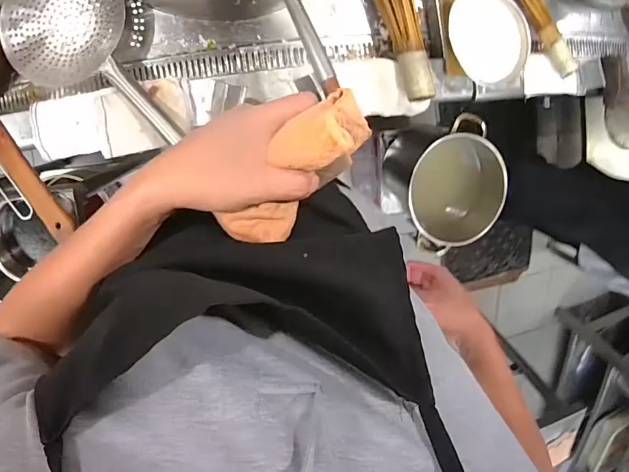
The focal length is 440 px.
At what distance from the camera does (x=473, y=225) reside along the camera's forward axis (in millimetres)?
1010

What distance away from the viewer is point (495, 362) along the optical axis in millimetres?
499

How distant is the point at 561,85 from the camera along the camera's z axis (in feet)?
2.486

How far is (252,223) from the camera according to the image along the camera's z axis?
0.332 metres

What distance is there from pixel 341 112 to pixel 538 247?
1810mm

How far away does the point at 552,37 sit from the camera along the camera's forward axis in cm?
72.2

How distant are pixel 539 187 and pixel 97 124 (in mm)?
1698

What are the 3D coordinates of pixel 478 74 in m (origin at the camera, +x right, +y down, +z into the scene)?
(0.294, -0.259, 0.686)

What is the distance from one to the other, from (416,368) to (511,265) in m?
1.796

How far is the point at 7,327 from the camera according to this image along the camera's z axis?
0.329 meters

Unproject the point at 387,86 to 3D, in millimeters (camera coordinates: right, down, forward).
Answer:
(133, -249, 726)

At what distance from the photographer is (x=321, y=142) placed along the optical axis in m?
0.290

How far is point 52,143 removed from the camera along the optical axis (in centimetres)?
64.6

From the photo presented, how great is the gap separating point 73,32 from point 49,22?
0.051m

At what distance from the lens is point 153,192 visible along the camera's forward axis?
0.304 m

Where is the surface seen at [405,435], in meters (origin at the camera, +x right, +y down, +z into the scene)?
(0.052, 0.103, 0.211)
